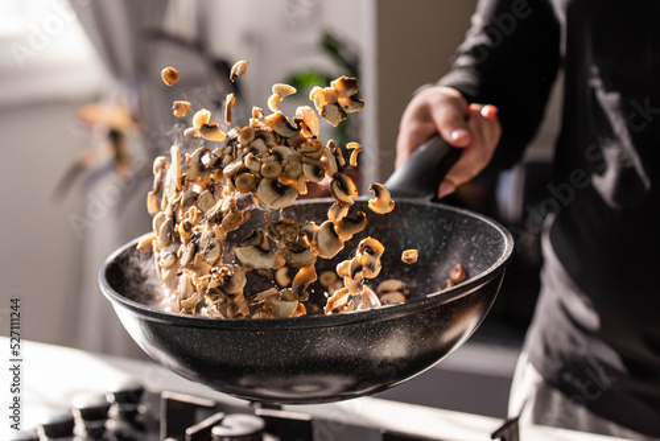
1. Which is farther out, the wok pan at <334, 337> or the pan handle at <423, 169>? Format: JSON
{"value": "pan handle"}
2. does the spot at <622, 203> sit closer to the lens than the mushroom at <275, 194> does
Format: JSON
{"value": false}
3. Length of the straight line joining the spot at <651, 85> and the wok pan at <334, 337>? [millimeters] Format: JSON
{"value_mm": 610}
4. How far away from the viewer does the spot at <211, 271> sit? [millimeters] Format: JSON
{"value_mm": 764}
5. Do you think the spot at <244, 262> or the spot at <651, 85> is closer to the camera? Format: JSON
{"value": "spot at <244, 262>"}
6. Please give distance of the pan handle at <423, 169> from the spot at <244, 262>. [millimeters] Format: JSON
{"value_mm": 250}
